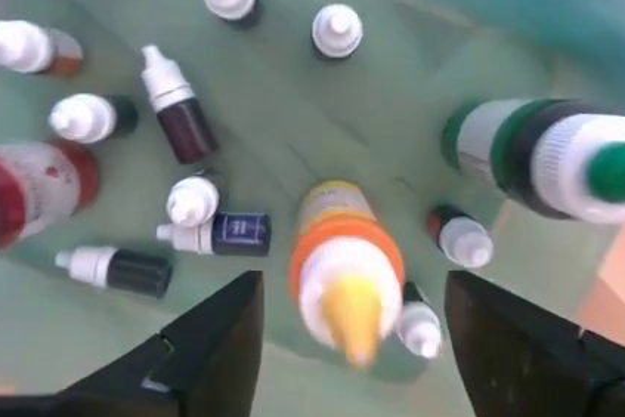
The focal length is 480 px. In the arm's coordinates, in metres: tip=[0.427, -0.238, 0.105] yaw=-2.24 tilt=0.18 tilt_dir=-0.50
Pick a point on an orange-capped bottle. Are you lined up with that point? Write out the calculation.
Orange-capped bottle: at (345, 268)
Spot straight below the gripper: (365, 286)
Error right in the picture ~ -0.005 m
Error up in the picture ~ 0.003 m
Picture right, in the arm's axes = (cos(yaw), sin(yaw)) = (cos(-2.24), sin(-2.24)) = (-0.620, -0.784)
Picture up, in the arm's axes = (-sin(yaw), cos(yaw)) = (0.784, -0.620)
Move = error right * picture right + error up * picture up = -0.005 * (-0.620, -0.784) + 0.003 * (0.784, -0.620) = (0.005, 0.002) m
New position = tip + move = (0.427, -0.238) + (0.005, 0.002) = (0.432, -0.236) m
Distance to move = sqrt(0.005**2 + 0.002**2) = 0.005 m
Lined up (within 0.02 m)? 0.005 < 0.02, so yes
